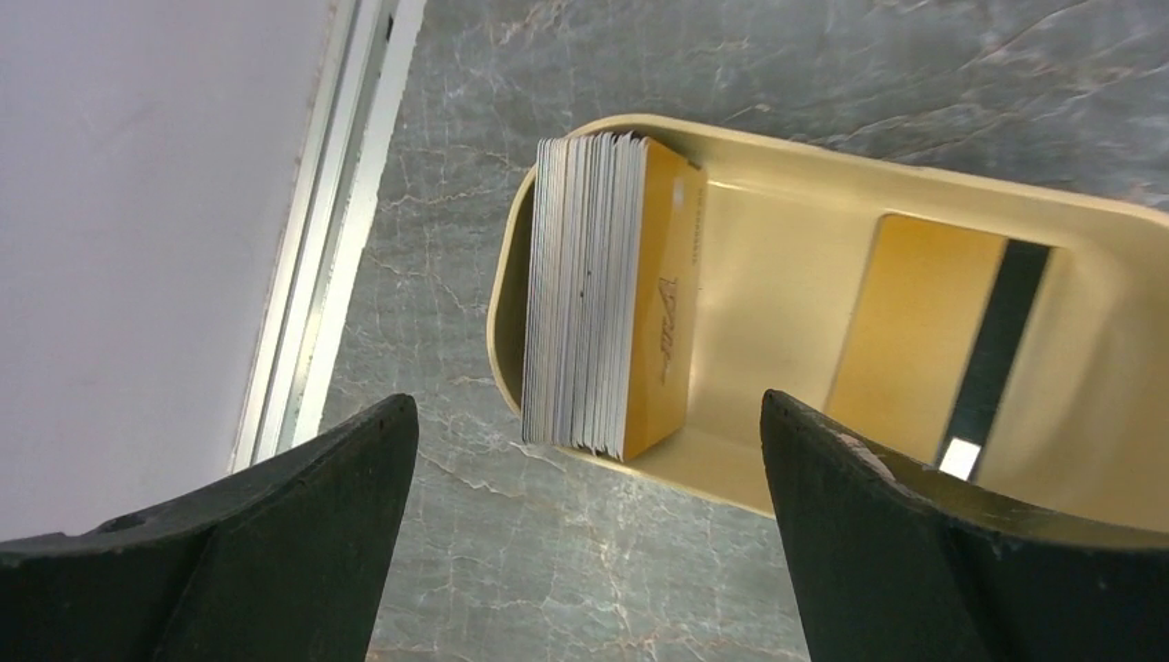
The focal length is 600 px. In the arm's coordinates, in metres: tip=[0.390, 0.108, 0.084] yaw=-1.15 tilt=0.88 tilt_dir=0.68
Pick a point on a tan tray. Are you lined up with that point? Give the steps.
Tan tray: at (801, 199)
Going straight down, the gripper lands at: (601, 398)
Offset right in the picture ≈ 0.053 m
Offset up in the picture ≈ 0.060 m
Picture right, in the arm's axes = (cos(yaw), sin(yaw)) = (cos(-1.15), sin(-1.15)) = (0.408, -0.913)
Picture up, in the arm's axes = (-sin(yaw), cos(yaw)) = (0.913, 0.408)
Move = offset right × picture right + offset up × picture up = 0.053 × (0.408, -0.913) + 0.060 × (0.913, 0.408) = (0.076, -0.024) m
Target = tip + move = (0.390, 0.108) + (0.076, -0.024) = (0.466, 0.084) m
Distance to move = √(0.076² + (-0.024)²) = 0.080 m
Lined up (within 0.02 m)? 0.080 ≥ 0.02, so no
